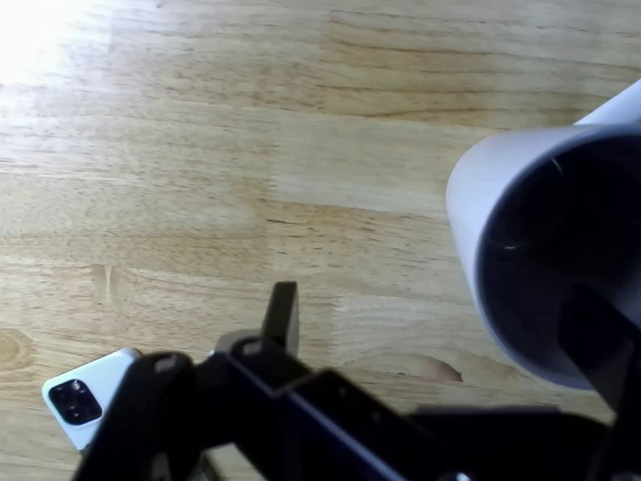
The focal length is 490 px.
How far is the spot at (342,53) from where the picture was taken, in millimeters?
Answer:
That's 256 mm.
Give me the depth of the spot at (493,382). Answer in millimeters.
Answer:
I'd estimate 296 mm.
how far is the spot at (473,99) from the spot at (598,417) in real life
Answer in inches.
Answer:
roughly 8.2 in
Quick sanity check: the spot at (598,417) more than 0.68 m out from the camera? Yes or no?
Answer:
no
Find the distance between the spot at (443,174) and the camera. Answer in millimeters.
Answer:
Its depth is about 266 mm.
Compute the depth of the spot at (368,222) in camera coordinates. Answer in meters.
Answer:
Approximately 0.279 m.
